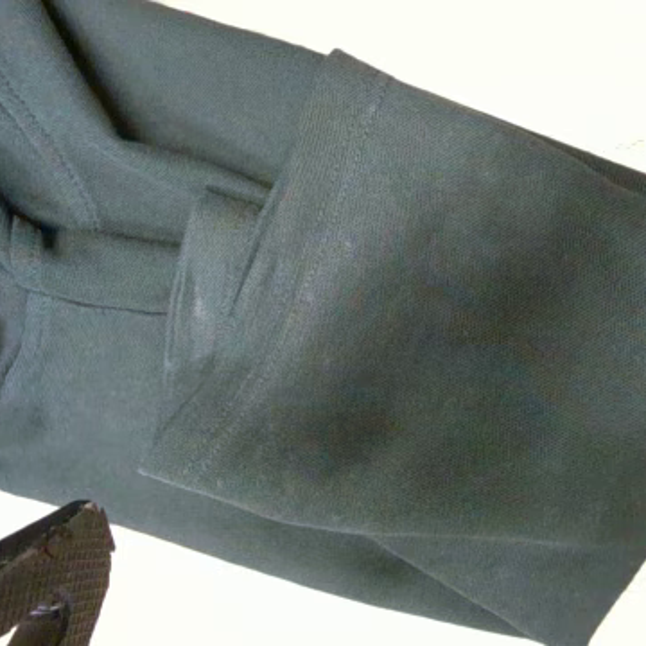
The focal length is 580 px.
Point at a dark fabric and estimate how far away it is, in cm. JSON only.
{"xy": [232, 295], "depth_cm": 19.0}
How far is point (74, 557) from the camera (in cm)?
8.4
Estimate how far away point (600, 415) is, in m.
0.190
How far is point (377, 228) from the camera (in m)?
0.178
